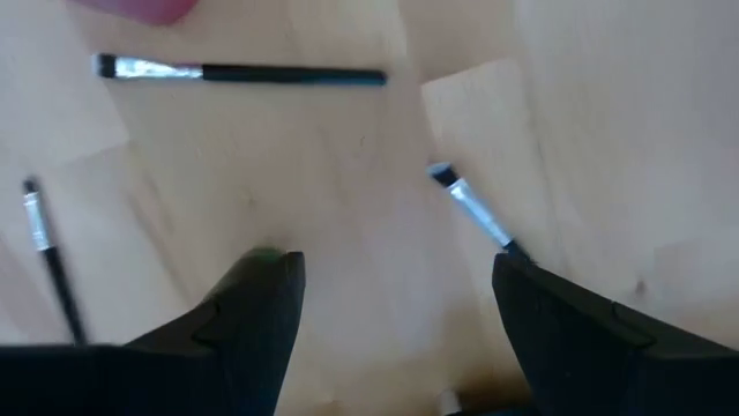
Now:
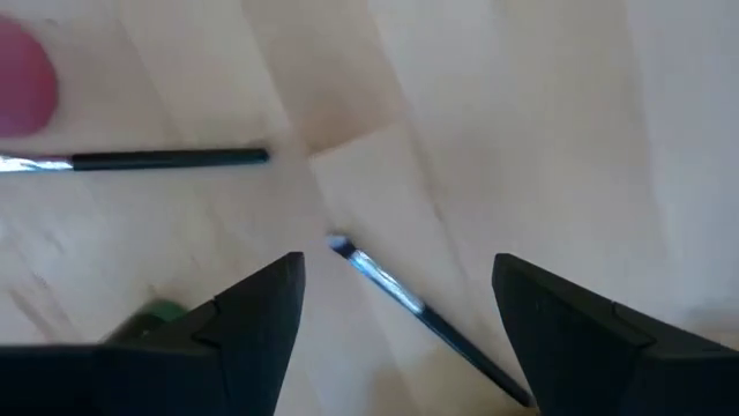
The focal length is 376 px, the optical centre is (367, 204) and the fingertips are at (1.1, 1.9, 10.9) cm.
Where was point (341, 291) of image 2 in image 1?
[435, 221]
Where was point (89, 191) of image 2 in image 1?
[212, 102]
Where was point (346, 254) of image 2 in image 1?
[446, 183]
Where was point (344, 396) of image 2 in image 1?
[418, 328]
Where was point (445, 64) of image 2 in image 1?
out of view
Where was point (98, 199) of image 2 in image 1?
[219, 110]
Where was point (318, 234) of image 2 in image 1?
[421, 162]
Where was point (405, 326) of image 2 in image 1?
[490, 259]
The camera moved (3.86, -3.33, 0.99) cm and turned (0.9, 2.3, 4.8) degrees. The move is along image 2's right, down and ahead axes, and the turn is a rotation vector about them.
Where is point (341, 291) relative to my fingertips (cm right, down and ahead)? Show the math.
Match in image 1: (435, 221)
Lens distortion: small
With the camera's turn undone = (435, 221) rotated by (-0.9, -2.3, -4.8) degrees = (421, 222)
Shift in x = 421 - 341 = 80 px
Pixels from centre = 421 - 367 = 54 px
Depth = (focal length · move right - pixels from centre · move ahead) / shift = (376 · 3.86 - 54 · 0.99) / 80 = (1451.36 - 53.46) / 80 = 1397.9 / 80 = 17.5 cm
Right of the camera = (x - centre x) · depth / focal length = (341 - 367) · 17.5 / 376 = -1.2 cm
Down from the camera = (y - centre y) · depth / focal length = (291 - 204) · 17.5 / 376 = 4.0 cm
From the fingertips = (right, down, depth) - fingertips = (-1.2, 4.0, 17.5) - (1.1, 1.9, 10.9) = (-2.3, 2.1, 6.6) cm
Would closing now pinch that exact spot? no
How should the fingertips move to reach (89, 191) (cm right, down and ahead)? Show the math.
Match in image 1: (212, 102)
Lens distortion: small
With the camera's turn undone = (212, 102) rotated by (-0.9, -2.3, -4.8) degrees = (187, 121)
Shift in x = 187 - 89 = 98 px
Pixels from centre = 187 - 367 = -180 px
Depth = (focal length · move right - pixels from centre · move ahead) / shift = (376 · 3.86 - (-180) · 0.99) / 98 = (1451.36 - (-178.2)) / 98 = 1629.56 / 98 = 16.6 cm
Right of the camera = (x - centre x) · depth / focal length = (89 - 367) · 16.6 / 376 = -12.3 cm
Down from the camera = (y - centre y) · depth / focal length = (191 - 204) · 16.6 / 376 = -0.6 cm
From the fingertips = (right, down, depth) - fingertips = (-12.3, -0.6, 16.6) - (1.1, 1.9, 10.9) = (-13.4, -2.5, 5.7) cm
Would closing now pinch that exact spot? no
